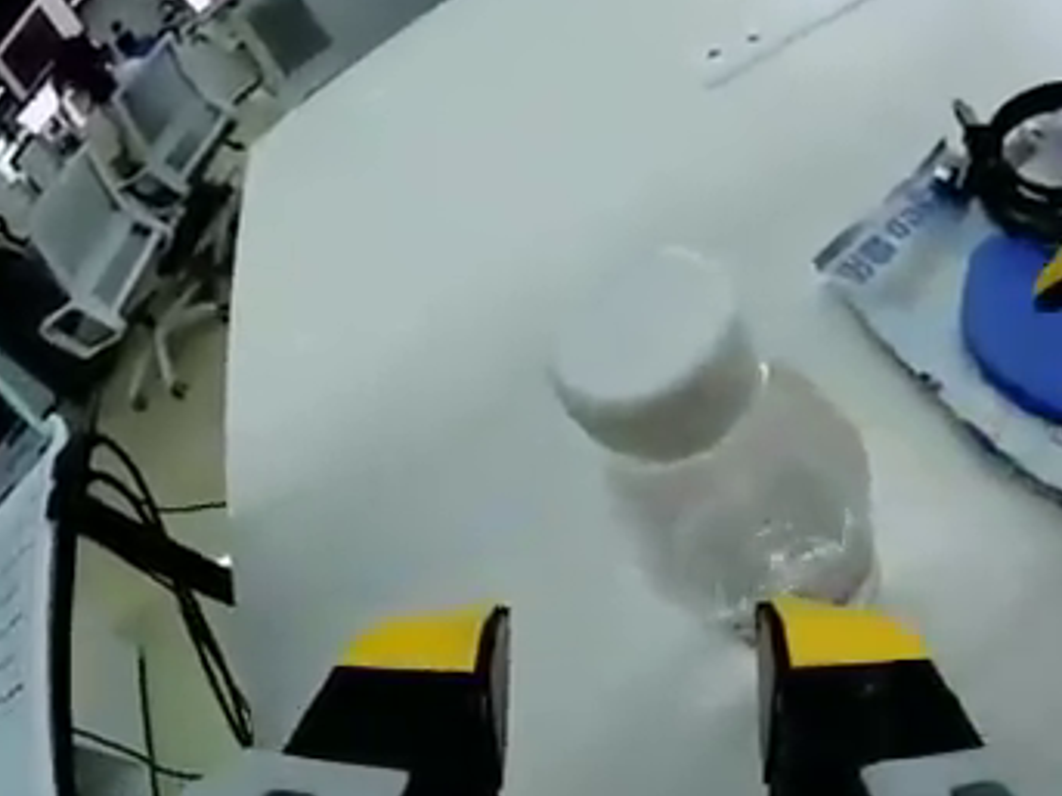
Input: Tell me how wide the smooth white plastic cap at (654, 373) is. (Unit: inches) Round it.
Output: 1 inch.
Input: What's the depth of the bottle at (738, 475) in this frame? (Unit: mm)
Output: 108 millimeters.
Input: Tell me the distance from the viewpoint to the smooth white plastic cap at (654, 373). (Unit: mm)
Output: 90 millimeters.
